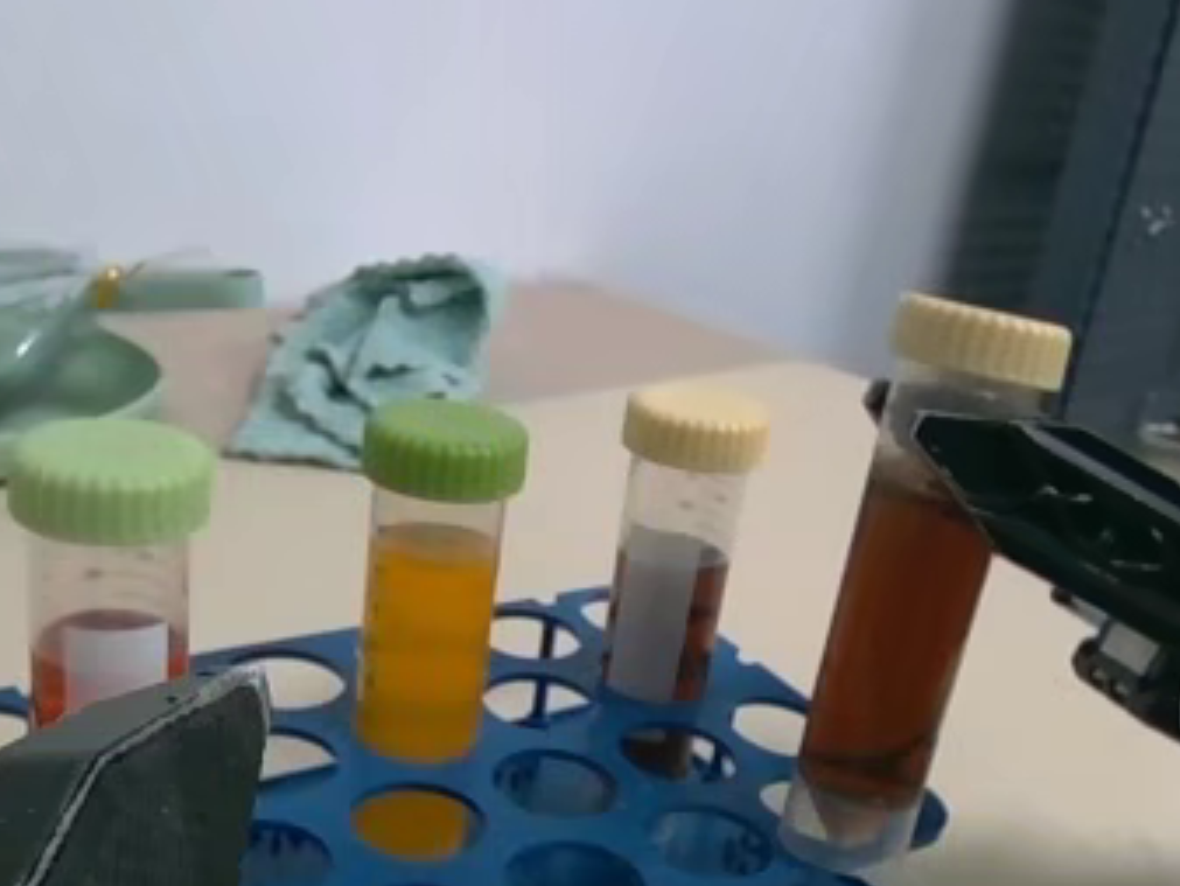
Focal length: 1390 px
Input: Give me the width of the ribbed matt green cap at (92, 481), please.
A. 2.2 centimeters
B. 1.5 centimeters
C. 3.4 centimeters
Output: C.
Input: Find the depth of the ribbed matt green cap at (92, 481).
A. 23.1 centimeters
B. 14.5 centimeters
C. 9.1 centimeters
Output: A.
